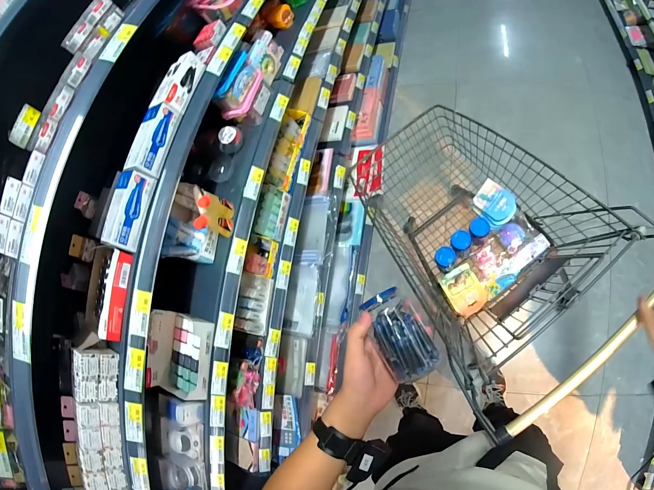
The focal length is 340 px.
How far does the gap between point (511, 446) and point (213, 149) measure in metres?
0.95

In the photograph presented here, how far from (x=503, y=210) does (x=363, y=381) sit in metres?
0.78

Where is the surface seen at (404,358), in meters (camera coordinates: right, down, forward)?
(0.091, 0.139, 0.387)

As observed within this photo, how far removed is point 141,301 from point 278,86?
26.29 inches

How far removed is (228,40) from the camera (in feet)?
2.21

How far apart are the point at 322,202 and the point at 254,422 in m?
0.77

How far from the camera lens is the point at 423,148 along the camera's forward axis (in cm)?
103.8

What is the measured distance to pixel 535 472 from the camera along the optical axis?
0.38 meters

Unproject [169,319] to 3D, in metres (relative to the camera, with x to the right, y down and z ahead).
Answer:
(-0.399, 0.179, 0.761)

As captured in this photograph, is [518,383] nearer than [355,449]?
No

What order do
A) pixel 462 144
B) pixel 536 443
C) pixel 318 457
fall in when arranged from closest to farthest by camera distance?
pixel 318 457 < pixel 536 443 < pixel 462 144

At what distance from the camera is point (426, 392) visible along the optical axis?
1291mm

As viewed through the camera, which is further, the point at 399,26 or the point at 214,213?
the point at 399,26

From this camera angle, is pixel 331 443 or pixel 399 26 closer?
pixel 331 443

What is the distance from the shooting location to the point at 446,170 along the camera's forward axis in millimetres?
1095

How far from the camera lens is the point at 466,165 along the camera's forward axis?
1.05 meters

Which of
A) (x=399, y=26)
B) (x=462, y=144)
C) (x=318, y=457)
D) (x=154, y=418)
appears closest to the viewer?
(x=318, y=457)

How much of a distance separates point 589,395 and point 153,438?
1.57 metres

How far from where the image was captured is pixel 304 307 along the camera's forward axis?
1157 mm

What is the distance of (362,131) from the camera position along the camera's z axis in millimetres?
1443

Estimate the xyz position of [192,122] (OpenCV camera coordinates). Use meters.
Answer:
(-0.290, -0.249, 0.631)

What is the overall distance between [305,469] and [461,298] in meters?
0.73

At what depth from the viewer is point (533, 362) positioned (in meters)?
1.10
